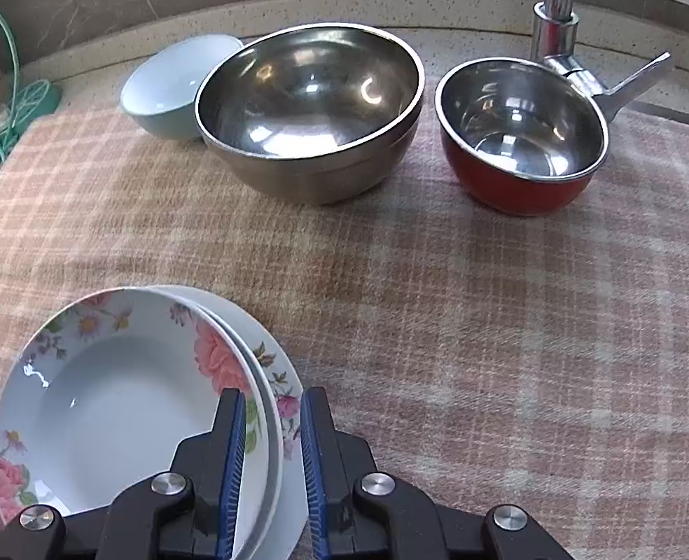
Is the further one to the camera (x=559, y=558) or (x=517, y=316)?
(x=517, y=316)

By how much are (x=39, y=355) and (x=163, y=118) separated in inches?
7.48

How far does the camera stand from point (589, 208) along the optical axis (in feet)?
0.859

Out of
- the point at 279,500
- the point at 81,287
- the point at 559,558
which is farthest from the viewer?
the point at 81,287

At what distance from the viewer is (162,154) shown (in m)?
0.340

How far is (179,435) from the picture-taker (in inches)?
8.19

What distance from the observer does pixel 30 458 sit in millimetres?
191

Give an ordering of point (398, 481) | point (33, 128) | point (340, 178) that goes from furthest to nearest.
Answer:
point (33, 128) → point (340, 178) → point (398, 481)

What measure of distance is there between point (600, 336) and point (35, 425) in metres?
0.344

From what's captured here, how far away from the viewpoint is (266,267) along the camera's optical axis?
10.69 inches

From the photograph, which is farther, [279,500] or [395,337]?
[395,337]

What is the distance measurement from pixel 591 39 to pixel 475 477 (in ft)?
1.523

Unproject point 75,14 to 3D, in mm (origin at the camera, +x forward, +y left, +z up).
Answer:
(431, 354, 380)

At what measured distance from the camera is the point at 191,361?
208 millimetres

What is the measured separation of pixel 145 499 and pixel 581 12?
53.6cm

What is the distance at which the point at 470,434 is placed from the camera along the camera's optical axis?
8.45 inches

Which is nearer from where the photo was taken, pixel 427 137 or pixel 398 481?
pixel 398 481

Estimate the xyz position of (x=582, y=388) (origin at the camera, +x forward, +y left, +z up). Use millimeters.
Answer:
(216, -139, -59)

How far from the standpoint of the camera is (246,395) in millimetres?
187

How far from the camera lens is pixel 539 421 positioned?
21.2 centimetres

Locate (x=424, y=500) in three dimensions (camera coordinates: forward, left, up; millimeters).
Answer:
(76, -17, -42)

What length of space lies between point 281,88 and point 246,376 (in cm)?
20.6

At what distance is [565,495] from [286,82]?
0.317m
